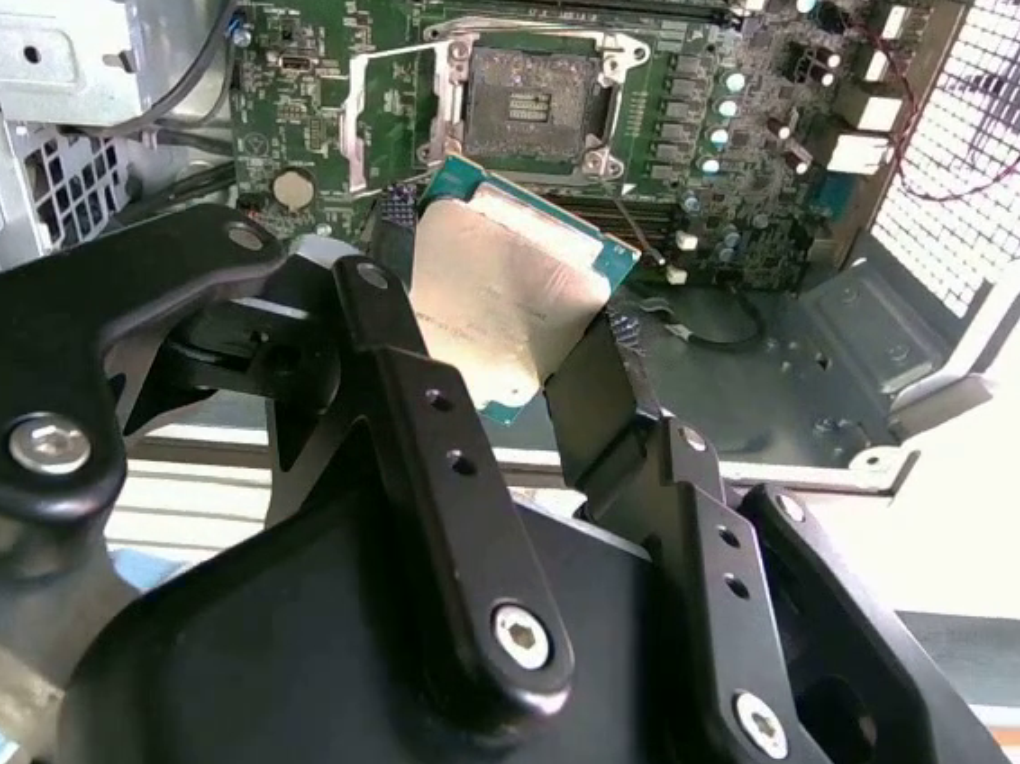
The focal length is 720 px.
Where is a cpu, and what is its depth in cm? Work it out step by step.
Pixel: (498, 300)
Opposite edges: (415, 240), (575, 342)
Apparent size = √((575 − 415)² + (342 − 240)²) = 190 px
Actual size ≈ 4.1 cm
Distance = focal length × actual size ÷ apparent size = 720 × 4.1 ÷ 190 = 15.5 cm
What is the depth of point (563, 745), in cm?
6.2
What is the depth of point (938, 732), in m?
0.08
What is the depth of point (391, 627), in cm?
6.5
